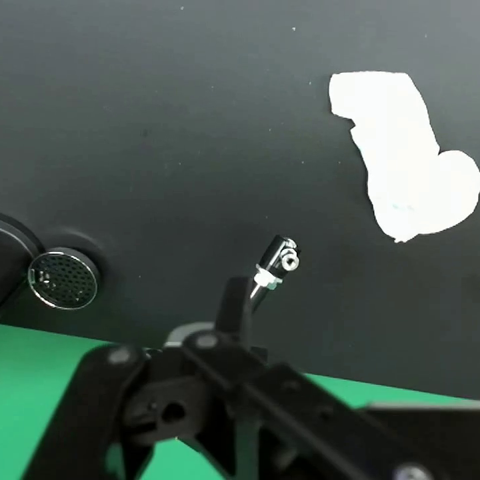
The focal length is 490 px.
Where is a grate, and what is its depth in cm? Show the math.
Position in the image: (64, 277)
Opposite edges: (27, 275), (97, 282)
Size in the image = √((97 - 27)² + (282 - 275)²) = 70 px
Real size ≈ 9.0 cm
Distance from the camera = focal length · real size / size in the image = 490 · 9.0 / 70 = 63.0 cm
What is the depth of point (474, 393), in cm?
79.2
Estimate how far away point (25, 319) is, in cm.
72.1
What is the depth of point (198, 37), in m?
0.54
